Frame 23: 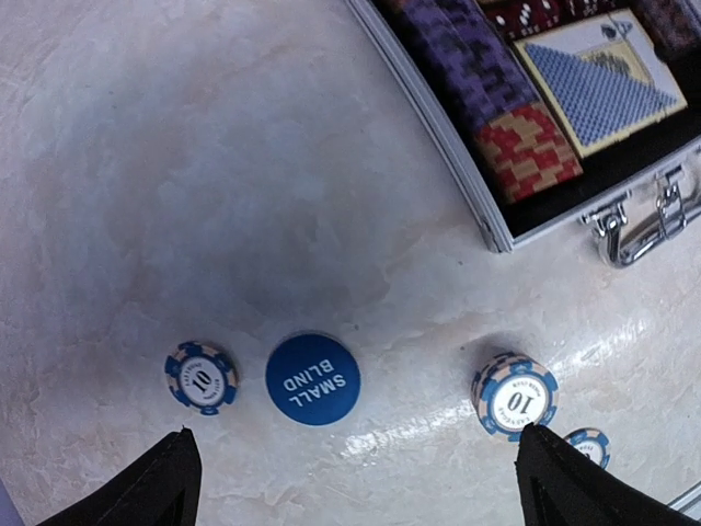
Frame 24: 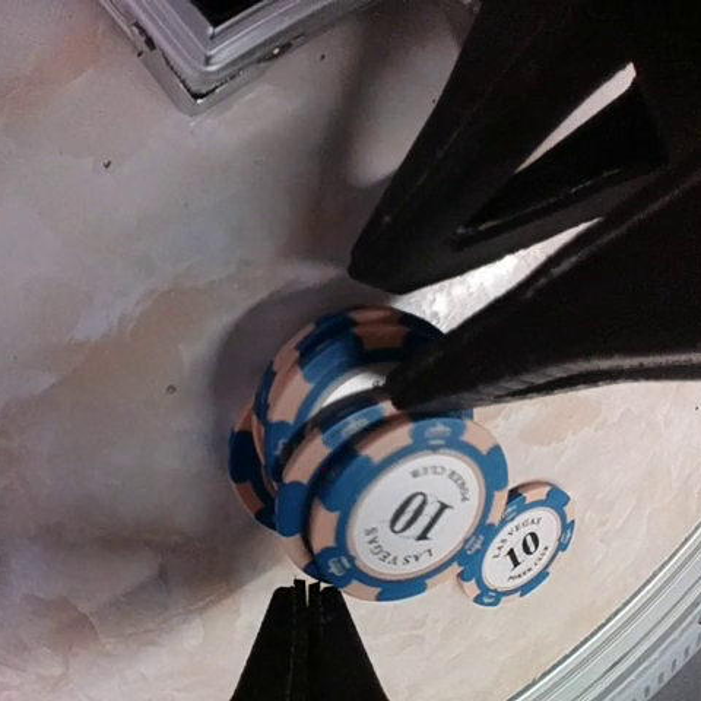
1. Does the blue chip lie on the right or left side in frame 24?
right
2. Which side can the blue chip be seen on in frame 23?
left
